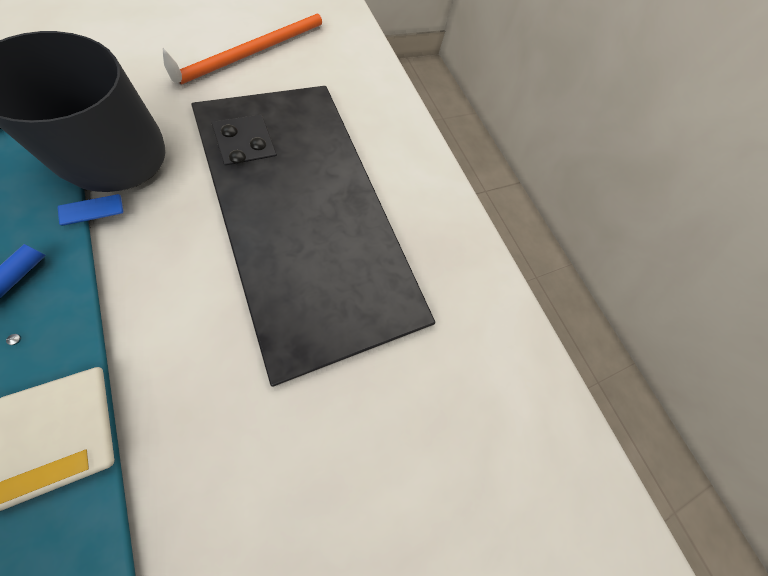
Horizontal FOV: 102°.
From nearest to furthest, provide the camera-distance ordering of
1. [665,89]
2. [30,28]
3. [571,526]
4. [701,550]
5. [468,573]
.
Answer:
[468,573], [571,526], [30,28], [665,89], [701,550]

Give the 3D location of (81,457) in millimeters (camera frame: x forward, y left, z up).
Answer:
(346, 338, -190)

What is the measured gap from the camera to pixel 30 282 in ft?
1.358

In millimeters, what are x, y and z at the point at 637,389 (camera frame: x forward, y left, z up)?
(1301, -1067, -427)

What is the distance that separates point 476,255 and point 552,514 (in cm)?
39.7

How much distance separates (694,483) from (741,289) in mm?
797

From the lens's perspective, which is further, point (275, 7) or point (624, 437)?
point (624, 437)

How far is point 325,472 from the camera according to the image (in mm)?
399

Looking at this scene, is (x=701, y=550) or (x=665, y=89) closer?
(x=665, y=89)

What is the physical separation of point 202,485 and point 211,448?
0.131 feet

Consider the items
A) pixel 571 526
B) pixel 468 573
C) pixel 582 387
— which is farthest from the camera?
pixel 582 387

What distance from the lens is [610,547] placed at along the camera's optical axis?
0.420 meters

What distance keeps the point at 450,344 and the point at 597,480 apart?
0.282 m

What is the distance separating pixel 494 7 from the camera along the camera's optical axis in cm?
144.5

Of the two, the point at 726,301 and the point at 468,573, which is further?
the point at 726,301

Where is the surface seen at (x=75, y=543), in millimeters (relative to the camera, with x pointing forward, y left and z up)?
(330, 329, -273)

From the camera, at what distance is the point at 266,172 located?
1.769ft

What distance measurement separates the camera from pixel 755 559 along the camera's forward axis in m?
1.131

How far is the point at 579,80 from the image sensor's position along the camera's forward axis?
1.199 metres

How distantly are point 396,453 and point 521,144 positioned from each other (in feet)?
5.279

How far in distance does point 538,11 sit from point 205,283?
1.646 m

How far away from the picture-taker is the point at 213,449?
0.389 meters

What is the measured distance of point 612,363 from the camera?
1.327 metres
